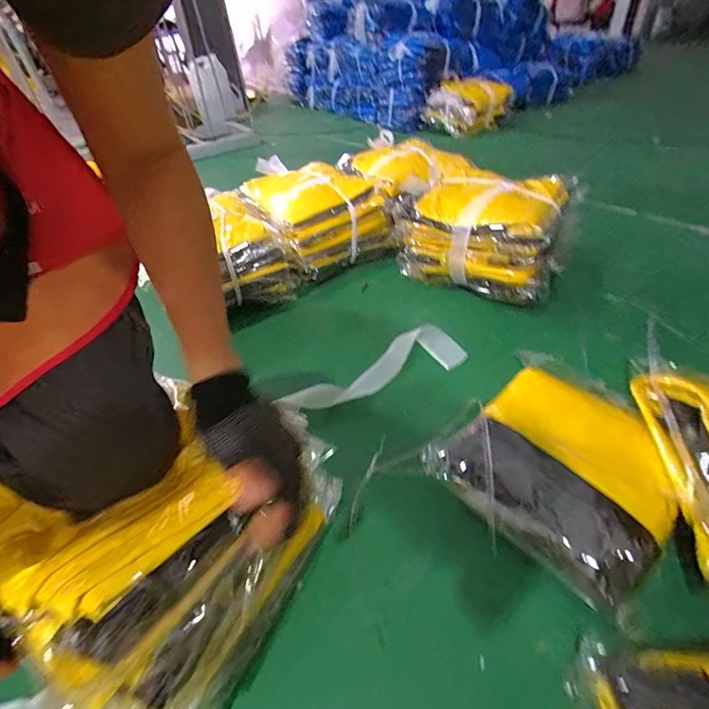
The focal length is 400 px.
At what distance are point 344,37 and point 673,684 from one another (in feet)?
9.292

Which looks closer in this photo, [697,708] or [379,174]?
[697,708]

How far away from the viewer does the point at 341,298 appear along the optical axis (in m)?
0.960

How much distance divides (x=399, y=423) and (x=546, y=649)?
1.078ft

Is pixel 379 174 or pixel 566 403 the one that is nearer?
pixel 566 403

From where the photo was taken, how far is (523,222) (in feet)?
2.492

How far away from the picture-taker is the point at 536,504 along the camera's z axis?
0.446 metres

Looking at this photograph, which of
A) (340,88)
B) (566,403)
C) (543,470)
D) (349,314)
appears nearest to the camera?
(543,470)

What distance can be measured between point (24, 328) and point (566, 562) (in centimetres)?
56.2

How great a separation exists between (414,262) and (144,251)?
653 millimetres

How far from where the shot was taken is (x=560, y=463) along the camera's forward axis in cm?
46.7

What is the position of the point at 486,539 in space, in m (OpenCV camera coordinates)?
(0.154, 0.215, 0.467)

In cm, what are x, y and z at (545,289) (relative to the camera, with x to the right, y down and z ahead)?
(37.5, -12.7, 79.0)

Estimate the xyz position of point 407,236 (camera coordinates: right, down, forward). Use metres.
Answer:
(0.115, -0.258, 0.874)

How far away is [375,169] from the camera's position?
3.384 feet

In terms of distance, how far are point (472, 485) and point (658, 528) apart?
18.9 cm

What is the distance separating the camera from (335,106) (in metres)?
2.433

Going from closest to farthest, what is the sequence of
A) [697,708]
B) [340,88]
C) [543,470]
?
[697,708] < [543,470] < [340,88]

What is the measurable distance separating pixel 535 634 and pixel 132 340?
1.638 feet

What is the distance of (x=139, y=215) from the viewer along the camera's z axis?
0.332 metres

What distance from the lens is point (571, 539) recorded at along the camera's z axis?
41.9cm

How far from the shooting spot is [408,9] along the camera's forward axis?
1964mm

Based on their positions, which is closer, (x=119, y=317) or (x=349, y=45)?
(x=119, y=317)
